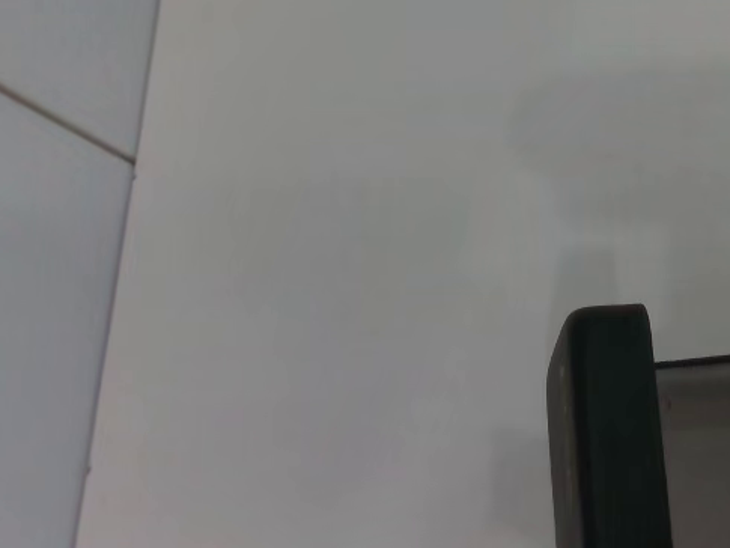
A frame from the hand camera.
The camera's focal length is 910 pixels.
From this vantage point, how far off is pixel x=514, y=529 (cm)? 28.1 centimetres.
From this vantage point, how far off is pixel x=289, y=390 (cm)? 34.4 centimetres.
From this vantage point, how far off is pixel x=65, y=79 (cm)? 39.5 centimetres.
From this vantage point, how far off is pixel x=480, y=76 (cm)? 34.0 centimetres.
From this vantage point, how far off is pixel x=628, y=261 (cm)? 28.7 centimetres.
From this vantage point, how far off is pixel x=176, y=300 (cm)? 39.0 centimetres.
